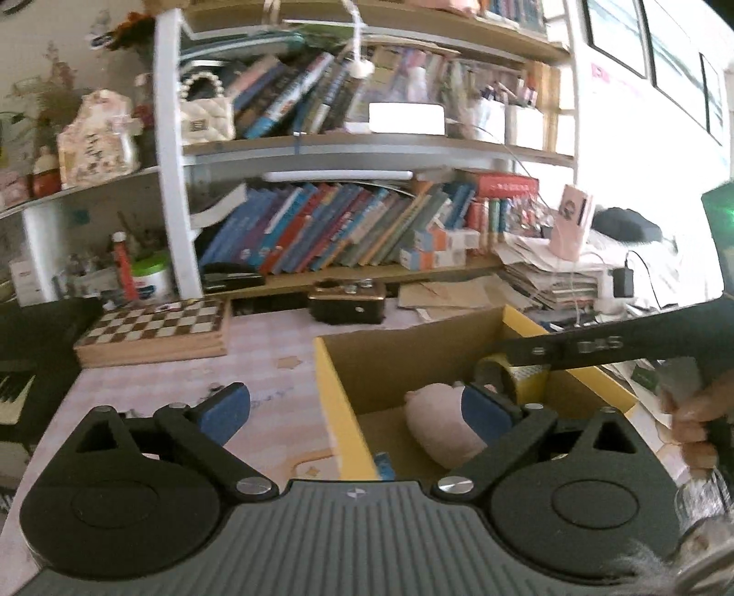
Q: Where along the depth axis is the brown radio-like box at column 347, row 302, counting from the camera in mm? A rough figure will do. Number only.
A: 586
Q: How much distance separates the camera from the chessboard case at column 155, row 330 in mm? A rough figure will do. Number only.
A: 493
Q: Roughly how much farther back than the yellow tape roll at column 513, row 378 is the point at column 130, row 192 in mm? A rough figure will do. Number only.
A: 405
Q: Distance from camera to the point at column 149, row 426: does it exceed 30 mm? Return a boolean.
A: true
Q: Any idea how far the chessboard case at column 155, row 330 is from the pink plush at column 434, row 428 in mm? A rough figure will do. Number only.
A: 450
